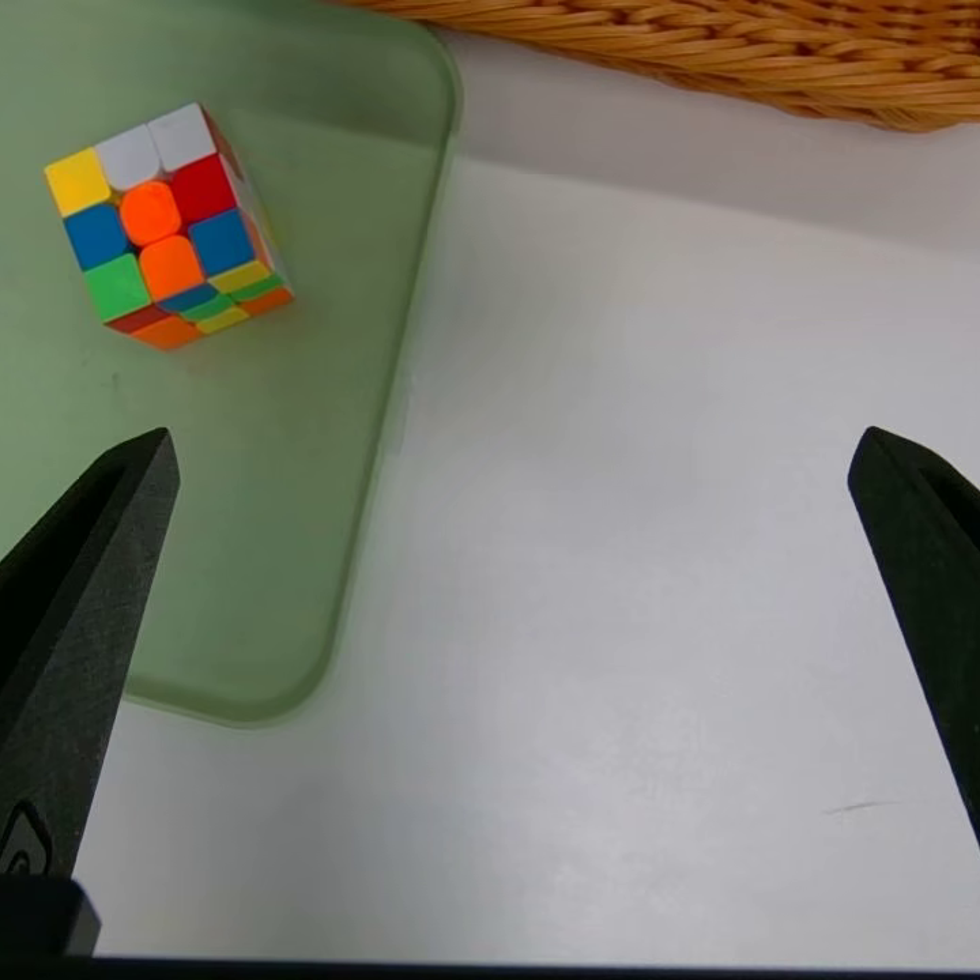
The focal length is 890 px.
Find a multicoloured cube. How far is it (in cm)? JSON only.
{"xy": [151, 192], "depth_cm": 27.9}
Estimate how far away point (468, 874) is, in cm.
33.0
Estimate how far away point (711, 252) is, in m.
0.328
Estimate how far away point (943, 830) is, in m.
0.320
